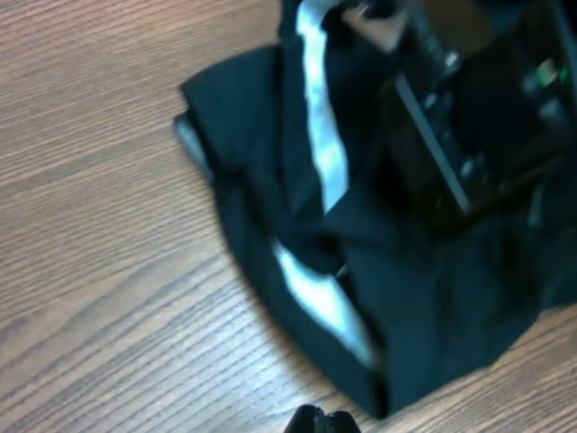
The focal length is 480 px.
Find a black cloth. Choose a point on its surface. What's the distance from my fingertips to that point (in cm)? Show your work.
Where the fingertips would meet: at (322, 430), depth ≈ 9.5 cm
Black cloth: at (449, 295), depth ≈ 30.4 cm
Forward = object depth - fingertip depth = 30.4 - 9.5 = 20.9 cm
Right of the fingertips ≈ 7.9 cm
Down from the fingertips ≈ -1.3 cm
Distance = √(forward² + right² + down²) = √(20.9² + 7.9² + (-1.3)²) = 22.4 cm
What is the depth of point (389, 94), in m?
0.20
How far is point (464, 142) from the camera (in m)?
0.20
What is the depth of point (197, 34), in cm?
38.0
